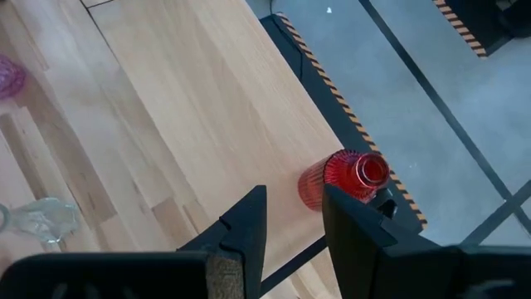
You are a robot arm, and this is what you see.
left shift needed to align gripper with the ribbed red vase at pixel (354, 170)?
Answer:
No.
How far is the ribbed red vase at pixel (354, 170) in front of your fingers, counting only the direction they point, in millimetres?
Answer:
Around 111mm to go.
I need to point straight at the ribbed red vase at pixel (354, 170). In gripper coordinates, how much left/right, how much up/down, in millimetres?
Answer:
It's 61mm to the right and 41mm down.
